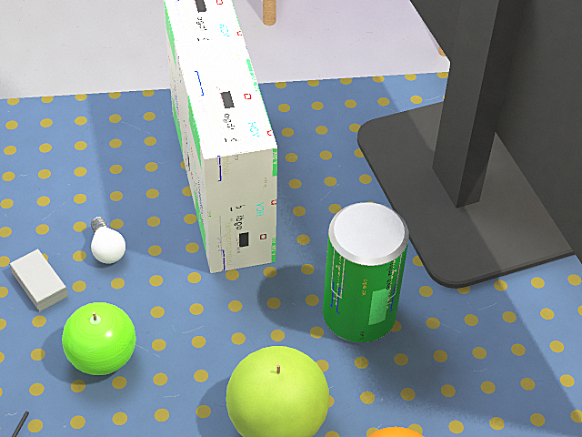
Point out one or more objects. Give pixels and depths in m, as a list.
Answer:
- block (38, 279): 1.027 m
- bulb (106, 242): 1.038 m

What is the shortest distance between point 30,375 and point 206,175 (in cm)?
23.3

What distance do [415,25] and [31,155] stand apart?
1449mm

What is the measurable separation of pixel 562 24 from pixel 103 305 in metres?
0.438

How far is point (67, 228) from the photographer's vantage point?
42.70 inches

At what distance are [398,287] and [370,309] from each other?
0.100 feet

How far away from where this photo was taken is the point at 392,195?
110.6 centimetres

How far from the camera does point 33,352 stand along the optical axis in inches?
39.26

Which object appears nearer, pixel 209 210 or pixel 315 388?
pixel 315 388

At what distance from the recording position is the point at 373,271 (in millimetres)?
924

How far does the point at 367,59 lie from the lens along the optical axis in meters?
2.378

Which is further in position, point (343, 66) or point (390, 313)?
point (343, 66)

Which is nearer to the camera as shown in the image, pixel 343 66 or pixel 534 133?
pixel 534 133

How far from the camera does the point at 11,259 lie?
1.060m

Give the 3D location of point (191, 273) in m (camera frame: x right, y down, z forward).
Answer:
(-0.092, 0.051, 1.055)

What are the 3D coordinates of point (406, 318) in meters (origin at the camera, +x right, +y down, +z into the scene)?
(0.104, 0.090, 1.028)

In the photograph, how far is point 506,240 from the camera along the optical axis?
1.074 m

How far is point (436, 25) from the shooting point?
1.095m
